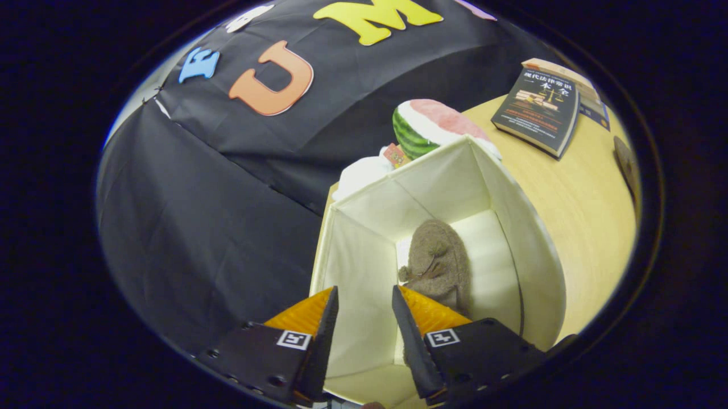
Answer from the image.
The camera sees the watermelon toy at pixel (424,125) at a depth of 10.4 in.
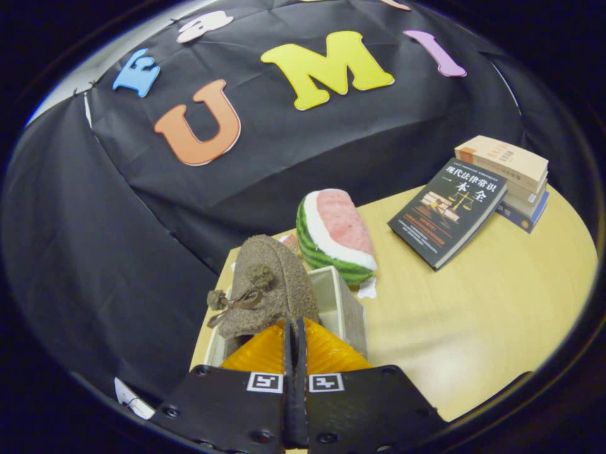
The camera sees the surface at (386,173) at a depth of 25.0 in.
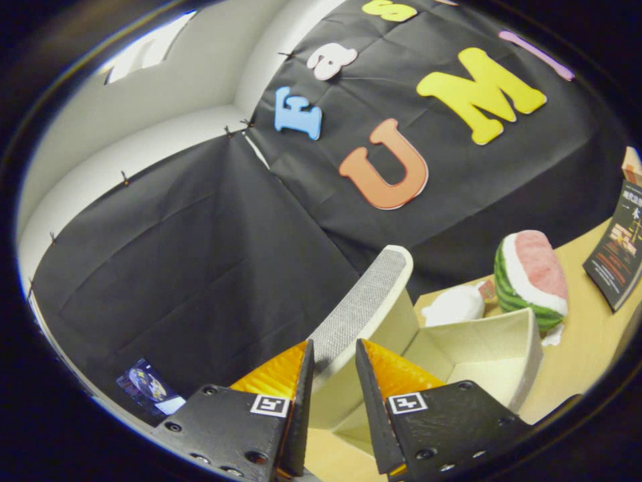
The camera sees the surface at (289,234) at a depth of 36.7 in.
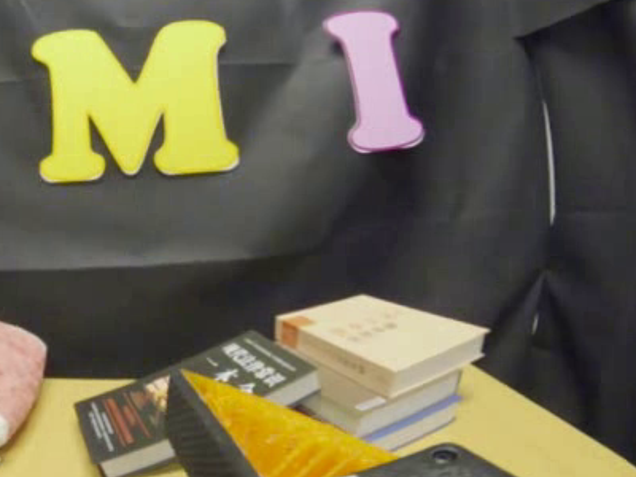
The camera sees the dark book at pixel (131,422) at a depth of 20.7 in.
